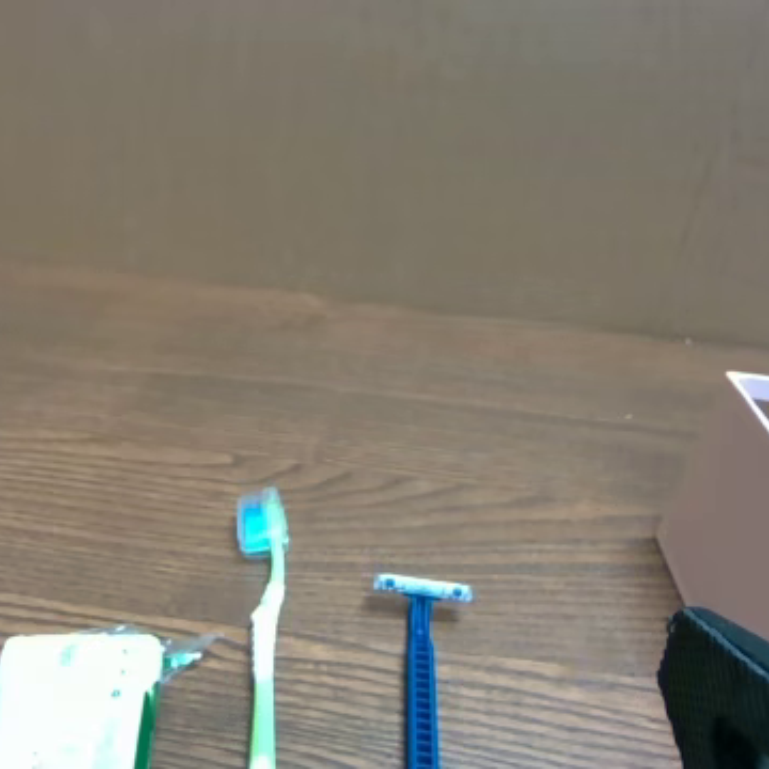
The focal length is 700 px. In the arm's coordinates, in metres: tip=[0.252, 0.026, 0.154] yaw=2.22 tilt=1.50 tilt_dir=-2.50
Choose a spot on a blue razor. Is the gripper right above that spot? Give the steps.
Blue razor: at (428, 590)
Going straight down, the gripper lands: below the image
Gap right in the image ≈ 0.060 m
Gap up in the image ≈ 0.158 m
Image right, in the arm's axes = (cos(yaw), sin(yaw)) = (cos(2.22), sin(2.22)) = (-0.605, 0.797)
Image up, in the arm's axes = (-sin(yaw), cos(yaw)) = (-0.797, -0.605)
Move = gap right × image right + gap up × image up = 0.060 × (-0.605, 0.797) + 0.158 × (-0.797, -0.605) = (-0.162, -0.048) m
New position = tip + move = (0.252, 0.026) + (-0.162, -0.048) = (0.090, -0.022) m
Distance to move = √((-0.162)² + (-0.048)²) = 0.169 m
Lined up (within 0.02 m)? 0.169 ≥ 0.02, so no
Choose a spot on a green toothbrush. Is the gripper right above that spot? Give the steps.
Green toothbrush: at (263, 526)
Going straight down, the gripper lands: below the image
Gap right in the image ≈ -0.017 m
Gap up in the image ≈ 0.195 m
Image right, in the arm's axes = (cos(yaw), sin(yaw)) = (cos(2.22), sin(2.22)) = (-0.605, 0.797)
Image up, in the arm's axes = (-sin(yaw), cos(yaw)) = (-0.797, -0.605)
Move = gap right × image right + gap up × image up = -0.017 × (-0.605, 0.797) + 0.195 × (-0.797, -0.605) = (-0.145, -0.132) m
New position = tip + move = (0.252, 0.026) + (-0.145, -0.132) = (0.107, -0.106) m
Distance to move = √((-0.145)² + (-0.132)²) = 0.196 m
Lined up (within 0.02 m)? 0.196 ≥ 0.02, so no
